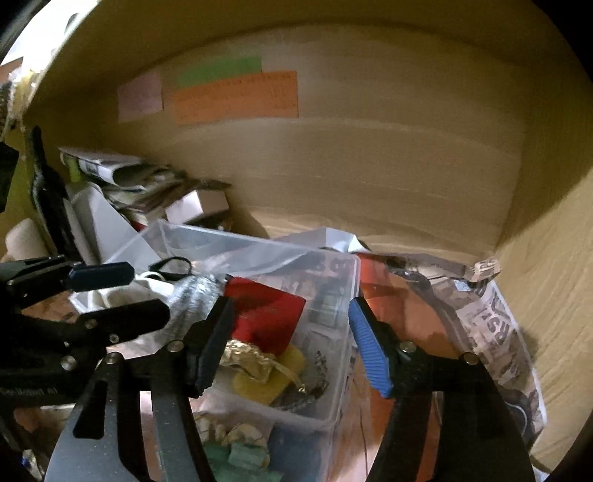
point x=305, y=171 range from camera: 30 cm
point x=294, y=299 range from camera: 21 cm
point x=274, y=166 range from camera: 30 cm
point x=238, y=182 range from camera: 33 cm
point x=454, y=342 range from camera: 19 cm
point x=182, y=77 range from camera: 26 cm
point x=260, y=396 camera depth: 15 cm
